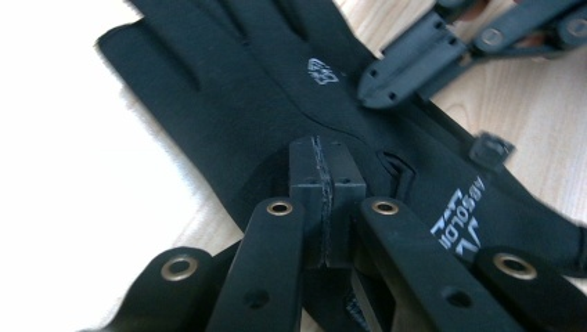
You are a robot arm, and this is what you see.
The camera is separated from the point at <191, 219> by 0.111 m.
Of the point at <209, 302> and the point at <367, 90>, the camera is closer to the point at <209, 302>.
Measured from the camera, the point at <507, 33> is 0.115 m away.
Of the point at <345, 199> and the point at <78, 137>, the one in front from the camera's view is the point at <345, 199>.
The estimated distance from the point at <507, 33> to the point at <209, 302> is 0.138 m.
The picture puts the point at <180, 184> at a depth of 0.115 m.
